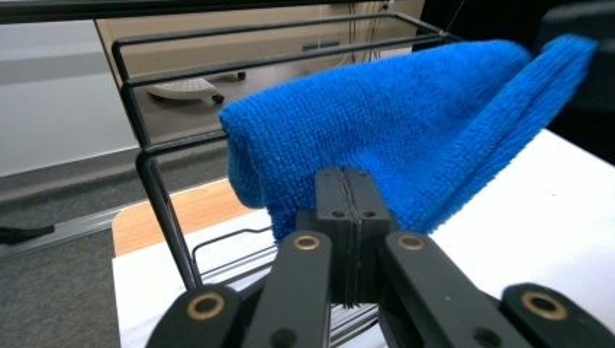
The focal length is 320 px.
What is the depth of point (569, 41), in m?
0.129
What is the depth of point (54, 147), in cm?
113.9
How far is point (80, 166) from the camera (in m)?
1.221
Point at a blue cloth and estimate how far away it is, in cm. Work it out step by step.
Location: (425, 118)
Edge pixels: (400, 57), (437, 225)
Span in pixels = √((437 − 400)² + (225 − 57)²) = 172 px
Real span ≈ 6.8 cm
Depth = focal length × real span ÷ span in pixels = 320 × 6.8 ÷ 172 = 12.7 cm
